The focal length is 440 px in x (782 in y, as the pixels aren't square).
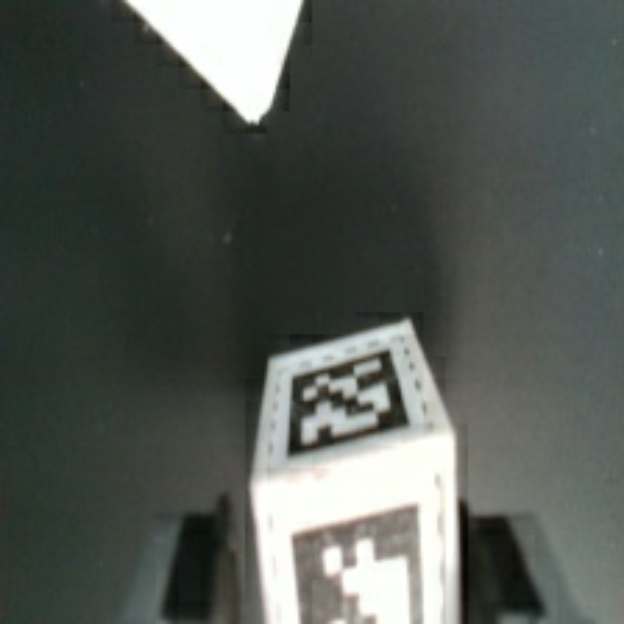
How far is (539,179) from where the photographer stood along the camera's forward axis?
8.8 cm

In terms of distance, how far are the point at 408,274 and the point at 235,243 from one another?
36 mm

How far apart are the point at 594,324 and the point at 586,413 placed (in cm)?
1.2

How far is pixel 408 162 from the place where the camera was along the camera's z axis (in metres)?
0.09

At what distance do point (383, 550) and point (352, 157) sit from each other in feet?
0.14

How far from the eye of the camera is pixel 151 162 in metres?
0.09

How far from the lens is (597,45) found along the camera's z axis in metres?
0.08

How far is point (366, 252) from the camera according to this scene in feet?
0.30

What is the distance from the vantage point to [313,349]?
0.09m

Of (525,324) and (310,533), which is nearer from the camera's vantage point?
(310,533)

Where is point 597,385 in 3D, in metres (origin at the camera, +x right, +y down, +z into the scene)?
(0.061, 0.010, 0.096)

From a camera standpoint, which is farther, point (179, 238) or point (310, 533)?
point (179, 238)

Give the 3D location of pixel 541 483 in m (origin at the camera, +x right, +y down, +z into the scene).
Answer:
(0.051, 0.022, 0.100)

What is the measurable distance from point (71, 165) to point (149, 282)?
0.02 m

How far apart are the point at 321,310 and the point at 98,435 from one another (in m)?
0.05

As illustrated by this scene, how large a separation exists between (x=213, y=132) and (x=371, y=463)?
0.160ft

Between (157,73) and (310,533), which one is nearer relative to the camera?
(310,533)

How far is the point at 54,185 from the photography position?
8.8 cm

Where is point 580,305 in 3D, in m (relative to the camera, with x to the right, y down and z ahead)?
(0.055, 0.000, 0.093)

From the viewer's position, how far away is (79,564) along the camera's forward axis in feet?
0.34

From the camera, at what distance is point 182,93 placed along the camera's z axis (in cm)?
8.5
